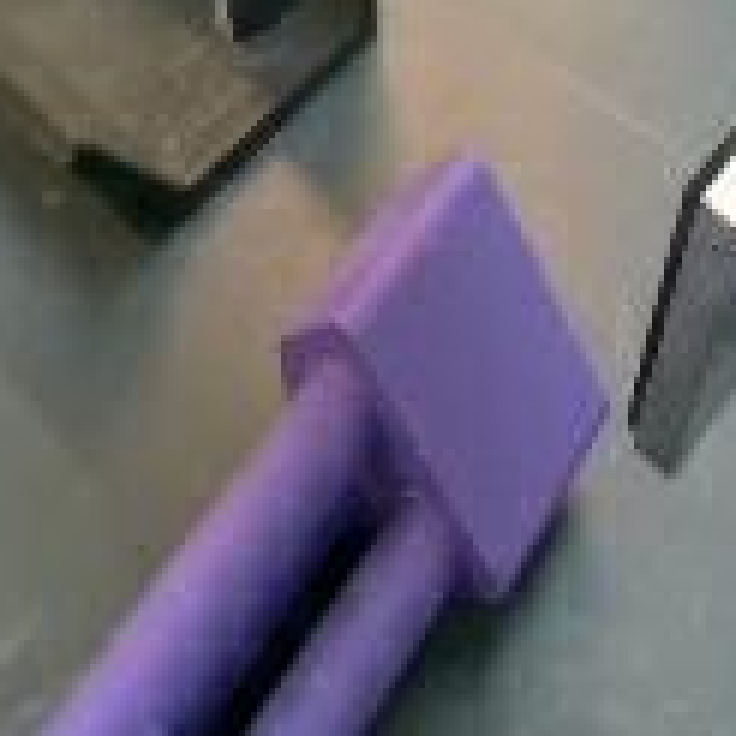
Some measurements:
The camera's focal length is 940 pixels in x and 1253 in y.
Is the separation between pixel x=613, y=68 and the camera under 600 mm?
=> yes
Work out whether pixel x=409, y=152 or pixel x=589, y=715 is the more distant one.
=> pixel x=409, y=152
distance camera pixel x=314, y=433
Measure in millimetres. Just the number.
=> 164
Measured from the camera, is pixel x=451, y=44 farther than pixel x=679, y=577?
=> yes
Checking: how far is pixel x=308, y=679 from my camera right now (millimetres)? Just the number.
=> 163
